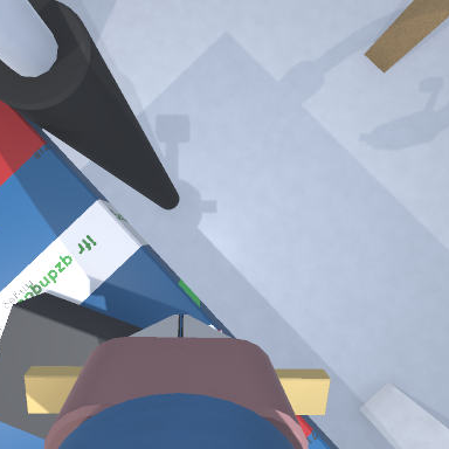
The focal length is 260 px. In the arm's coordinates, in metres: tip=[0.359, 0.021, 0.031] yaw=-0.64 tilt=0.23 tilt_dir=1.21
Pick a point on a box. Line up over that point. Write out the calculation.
Box: at (41, 343)
Spot straight below the gripper: (186, 297)
Gap right in the picture ≈ -0.095 m
Gap up in the picture ≈ -0.023 m
Picture right, in the arm's axes = (cos(yaw), sin(yaw)) = (cos(-0.64), sin(-0.64)) = (0.802, -0.597)
Picture up, in the arm's axes = (-sin(yaw), cos(yaw)) = (0.597, 0.802)
Move = gap right · picture right + gap up · picture up = -0.095 · (0.802, -0.597) + (-0.023) · (0.597, 0.802) = (-0.090, 0.038) m
New position = tip + move = (0.359, 0.021) + (-0.090, 0.038) = (0.269, 0.059) m
Length of the move = √((-0.090)² + 0.038²) = 0.098 m
Already lined up (within 0.02 m)? 0.098 ≥ 0.02, so no
